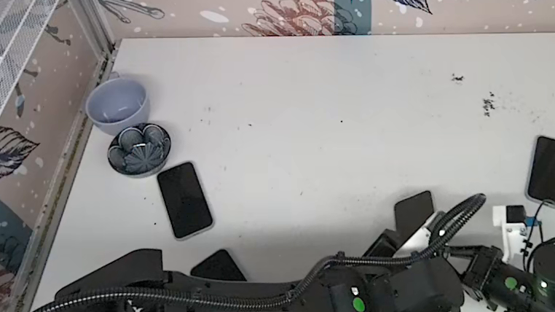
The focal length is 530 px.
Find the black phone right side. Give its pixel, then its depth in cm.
(550, 174), 98.8 cm
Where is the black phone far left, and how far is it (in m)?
(189, 212), 0.958 m
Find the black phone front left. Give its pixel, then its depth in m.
(219, 264), 0.894 m
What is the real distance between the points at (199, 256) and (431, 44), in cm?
69.2
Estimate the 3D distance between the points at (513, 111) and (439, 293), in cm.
63.7
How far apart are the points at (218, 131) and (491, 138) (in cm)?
56.1
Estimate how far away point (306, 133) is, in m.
1.083
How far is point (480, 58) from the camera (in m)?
1.228
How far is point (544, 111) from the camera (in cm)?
111.6
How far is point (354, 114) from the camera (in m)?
1.114
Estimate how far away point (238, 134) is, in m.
1.082
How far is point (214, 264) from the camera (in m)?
0.888
